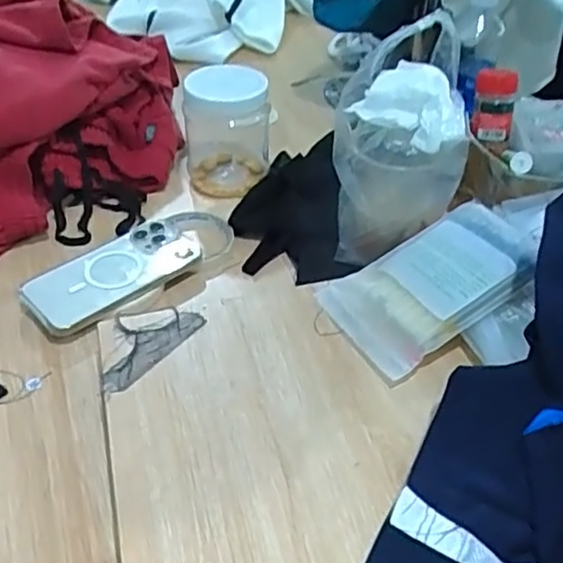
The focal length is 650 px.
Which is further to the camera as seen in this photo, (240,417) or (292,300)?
(292,300)

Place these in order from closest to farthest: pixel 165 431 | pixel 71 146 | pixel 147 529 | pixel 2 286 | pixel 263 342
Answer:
pixel 147 529 < pixel 165 431 < pixel 263 342 < pixel 2 286 < pixel 71 146

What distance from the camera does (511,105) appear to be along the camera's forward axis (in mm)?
657

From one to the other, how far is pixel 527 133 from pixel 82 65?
46.8 centimetres

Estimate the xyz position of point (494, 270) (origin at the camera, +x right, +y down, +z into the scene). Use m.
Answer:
(0.172, -0.009, 0.519)

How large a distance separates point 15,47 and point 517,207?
1.776ft

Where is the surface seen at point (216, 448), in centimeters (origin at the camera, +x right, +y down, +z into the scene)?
(-4.5, 11.6, 45.4)

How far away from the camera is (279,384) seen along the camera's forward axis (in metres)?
0.496

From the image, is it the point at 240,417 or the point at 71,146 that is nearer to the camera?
the point at 240,417

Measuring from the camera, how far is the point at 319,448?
456 mm

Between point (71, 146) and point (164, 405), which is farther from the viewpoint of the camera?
point (71, 146)

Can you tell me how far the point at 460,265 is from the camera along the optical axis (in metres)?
0.532

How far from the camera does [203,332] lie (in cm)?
53.0

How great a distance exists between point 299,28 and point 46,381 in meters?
0.805

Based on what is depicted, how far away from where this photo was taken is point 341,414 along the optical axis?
48.0 cm

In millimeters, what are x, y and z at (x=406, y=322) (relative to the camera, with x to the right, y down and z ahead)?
(99, 32, 514)

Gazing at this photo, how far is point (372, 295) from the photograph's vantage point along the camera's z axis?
53.2 cm

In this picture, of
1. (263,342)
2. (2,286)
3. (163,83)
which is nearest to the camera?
(263,342)

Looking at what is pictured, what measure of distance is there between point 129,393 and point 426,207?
307 mm

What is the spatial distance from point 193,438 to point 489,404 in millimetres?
204

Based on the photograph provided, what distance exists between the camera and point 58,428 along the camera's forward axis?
0.515 metres

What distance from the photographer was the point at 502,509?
0.396 m

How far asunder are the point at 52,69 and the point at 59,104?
0.190 feet
